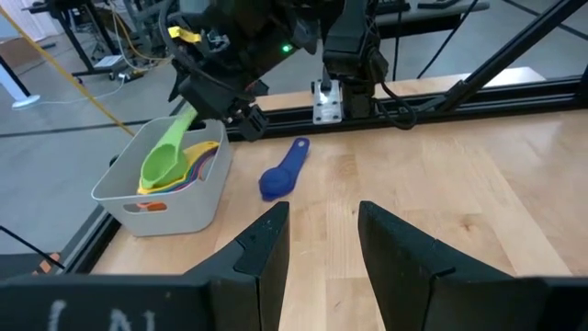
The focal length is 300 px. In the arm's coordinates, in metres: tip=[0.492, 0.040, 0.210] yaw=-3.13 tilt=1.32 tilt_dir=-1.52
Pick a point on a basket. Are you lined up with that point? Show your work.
Basket: pixel (175, 204)
Where the gripper would land if lowered vertically: below the image
Error right in the image ≈ -0.181 m
Error up in the image ≈ 0.189 m
Image right, in the arm's axes = (cos(yaw), sin(yaw)) = (cos(-3.13), sin(-3.13)) = (-1.000, -0.012)
Image up, in the arm's axes = (-sin(yaw), cos(yaw)) = (0.012, -1.000)
Move = error right × image right + error up × image up = -0.181 × (-1.000, -0.012) + 0.189 × (0.012, -1.000) = (0.183, -0.187) m
Target = tip + move = (0.492, 0.040) + (0.183, -0.187) = (0.675, -0.147) m
Length of the move = √(0.183² + (-0.187)²) = 0.262 m
Lined up (within 0.02 m)? 0.262 ≥ 0.02, so no
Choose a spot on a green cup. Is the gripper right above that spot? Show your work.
Green cup: pixel (163, 163)
Where the gripper would land if lowered vertically: below the image
Error right in the image ≈ -0.209 m
Error up in the image ≈ 0.249 m
Image right, in the arm's axes = (cos(yaw), sin(yaw)) = (cos(-3.13), sin(-3.13)) = (-1.000, -0.012)
Image up, in the arm's axes = (-sin(yaw), cos(yaw)) = (0.012, -1.000)
Move = error right × image right + error up × image up = -0.209 × (-1.000, -0.012) + 0.249 × (0.012, -1.000) = (0.212, -0.246) m
Target = tip + move = (0.492, 0.040) + (0.212, -0.246) = (0.704, -0.206) m
Length of the move = √(0.212² + (-0.246)²) = 0.325 m
Lined up (within 0.02 m)? 0.325 ≥ 0.02, so no
